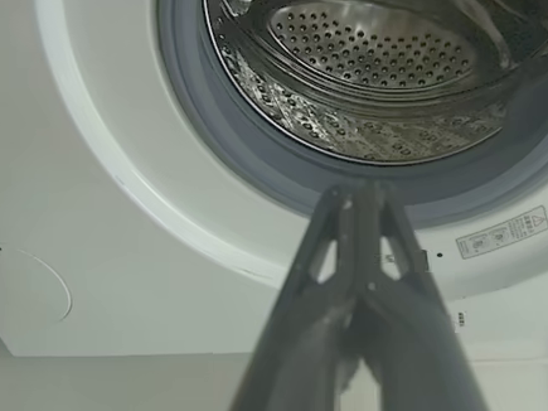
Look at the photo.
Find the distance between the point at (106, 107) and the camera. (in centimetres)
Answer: 51.9cm.
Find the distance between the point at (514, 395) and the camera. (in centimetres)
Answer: 195.1cm.
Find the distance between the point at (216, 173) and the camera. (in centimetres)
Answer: 54.3cm.
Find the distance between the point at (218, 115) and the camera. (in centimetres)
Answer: 51.0cm.
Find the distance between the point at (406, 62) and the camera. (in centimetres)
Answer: 84.2cm.
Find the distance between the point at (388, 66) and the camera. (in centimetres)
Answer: 85.2cm.
